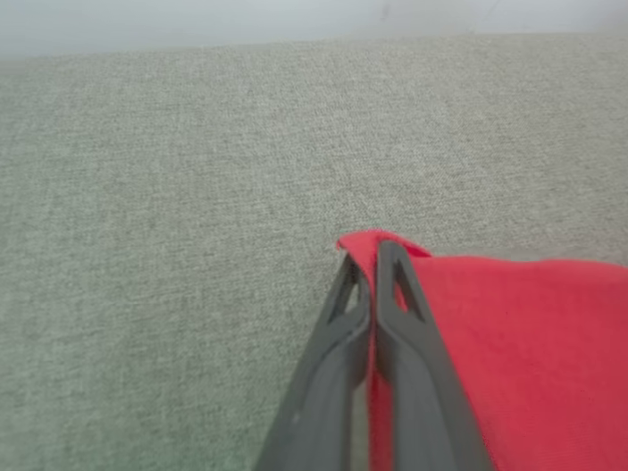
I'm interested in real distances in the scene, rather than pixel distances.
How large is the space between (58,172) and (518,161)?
0.18 meters

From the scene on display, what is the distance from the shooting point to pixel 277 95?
20.1 cm

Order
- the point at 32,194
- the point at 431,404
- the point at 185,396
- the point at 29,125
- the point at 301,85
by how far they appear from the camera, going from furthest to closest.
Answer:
the point at 301,85, the point at 29,125, the point at 32,194, the point at 185,396, the point at 431,404

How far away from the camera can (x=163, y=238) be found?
0.15 m

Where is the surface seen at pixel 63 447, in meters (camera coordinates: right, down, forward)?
(-0.060, 0.051, 0.109)

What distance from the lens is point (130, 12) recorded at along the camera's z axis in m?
0.35

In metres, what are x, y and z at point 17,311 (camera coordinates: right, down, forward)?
(-0.083, 0.022, 0.131)

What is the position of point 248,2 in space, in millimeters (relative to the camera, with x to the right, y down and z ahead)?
(-51, -186, 356)

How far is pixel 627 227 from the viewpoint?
0.16 meters

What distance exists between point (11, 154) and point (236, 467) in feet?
0.47

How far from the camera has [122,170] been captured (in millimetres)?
167

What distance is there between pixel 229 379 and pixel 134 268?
0.05m

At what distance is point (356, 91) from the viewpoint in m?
0.21

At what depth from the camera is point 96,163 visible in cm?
16.9

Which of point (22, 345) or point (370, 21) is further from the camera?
point (370, 21)

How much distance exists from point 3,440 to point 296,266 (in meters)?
0.09

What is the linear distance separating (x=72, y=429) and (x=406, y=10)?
390 millimetres

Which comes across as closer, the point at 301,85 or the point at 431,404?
the point at 431,404

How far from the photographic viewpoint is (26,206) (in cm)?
15.6

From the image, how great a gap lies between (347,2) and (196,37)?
0.420 feet

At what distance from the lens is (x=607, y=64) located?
24.3 cm

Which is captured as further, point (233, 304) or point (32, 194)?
point (32, 194)

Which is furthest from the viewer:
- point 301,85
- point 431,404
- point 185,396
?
point 301,85
